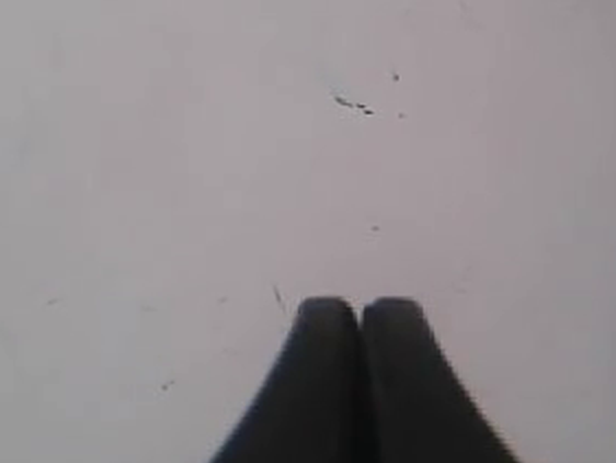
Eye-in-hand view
From the surface at (380, 36) to the surface at (496, 156) it is 6.4 centimetres.
The distance between the lens and the surface at (485, 266) is 27.1 centimetres.
The depth at the surface at (174, 409) is 26.3 centimetres.
Of the surface at (595, 334) and the surface at (58, 110), nearest the camera position is the surface at (595, 334).
Straight-line distance, the surface at (485, 266) to the surface at (595, 334): 3.2 centimetres.
In the real scene, the surface at (58, 110) and the surface at (174, 409) are separated by 11.9 centimetres, point to point.
